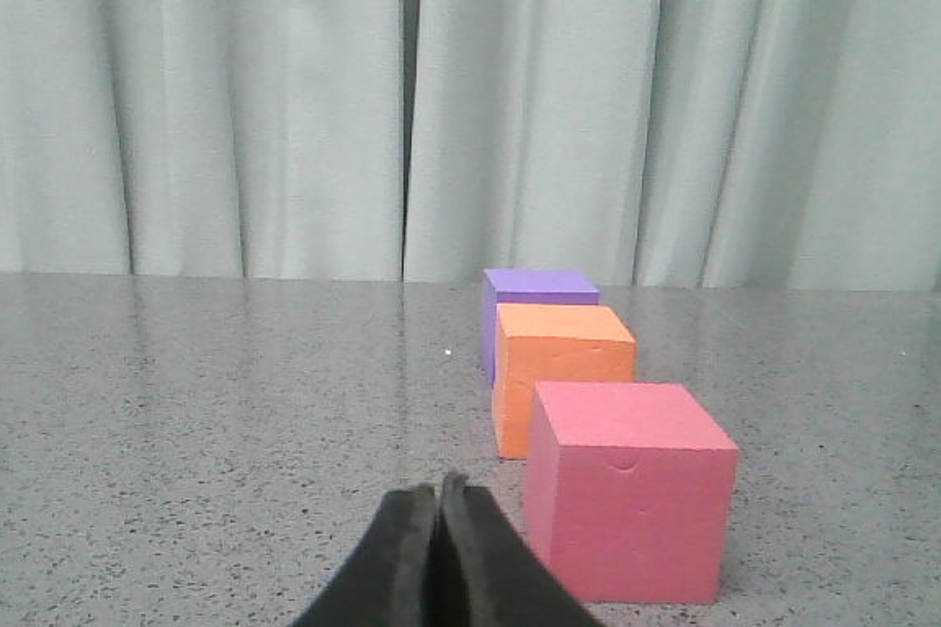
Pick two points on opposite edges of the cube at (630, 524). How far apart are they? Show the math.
Physical span: about 8.1 cm
Edge pixels: (629, 601), (634, 384)
Apparent span = sqrt((634 - 629)^2 + (601 - 384)^2) = 217 px
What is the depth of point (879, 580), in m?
0.300
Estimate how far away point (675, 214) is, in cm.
72.2
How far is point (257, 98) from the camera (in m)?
0.699
